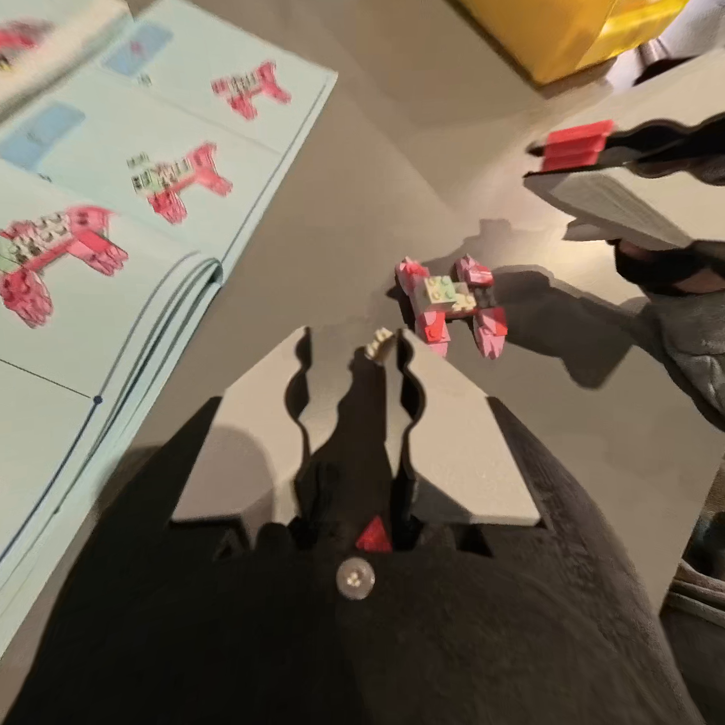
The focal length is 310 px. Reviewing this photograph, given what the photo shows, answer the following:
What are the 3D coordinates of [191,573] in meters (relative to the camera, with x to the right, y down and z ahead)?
(-0.029, 0.036, 0.054)

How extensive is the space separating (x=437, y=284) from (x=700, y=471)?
21.8 centimetres

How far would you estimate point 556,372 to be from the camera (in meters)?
0.202

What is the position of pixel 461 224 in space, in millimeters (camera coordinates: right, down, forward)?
(70, -97, 223)

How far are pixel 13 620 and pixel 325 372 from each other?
0.139m

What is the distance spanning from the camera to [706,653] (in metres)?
0.161

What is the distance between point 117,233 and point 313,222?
0.327 ft

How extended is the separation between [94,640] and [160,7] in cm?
34.0

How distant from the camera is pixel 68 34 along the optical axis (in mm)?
182

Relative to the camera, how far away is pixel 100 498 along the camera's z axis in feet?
0.393

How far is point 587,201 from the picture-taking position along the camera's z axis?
117 mm

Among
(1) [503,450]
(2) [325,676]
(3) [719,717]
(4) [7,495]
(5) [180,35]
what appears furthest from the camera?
(5) [180,35]

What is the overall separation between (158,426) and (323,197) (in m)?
0.159

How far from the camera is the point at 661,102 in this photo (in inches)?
4.21

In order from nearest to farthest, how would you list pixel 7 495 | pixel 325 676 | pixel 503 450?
pixel 325 676 < pixel 503 450 < pixel 7 495

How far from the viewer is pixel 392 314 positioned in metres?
0.183

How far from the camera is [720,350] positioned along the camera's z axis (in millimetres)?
209

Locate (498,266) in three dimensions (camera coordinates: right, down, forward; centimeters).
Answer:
(9.4, -6.7, 21.9)

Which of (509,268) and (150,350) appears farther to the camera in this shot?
(509,268)

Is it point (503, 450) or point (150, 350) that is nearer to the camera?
point (503, 450)

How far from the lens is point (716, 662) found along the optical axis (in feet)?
0.516

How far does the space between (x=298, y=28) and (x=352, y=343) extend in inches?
10.38

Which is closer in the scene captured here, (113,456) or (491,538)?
(491,538)
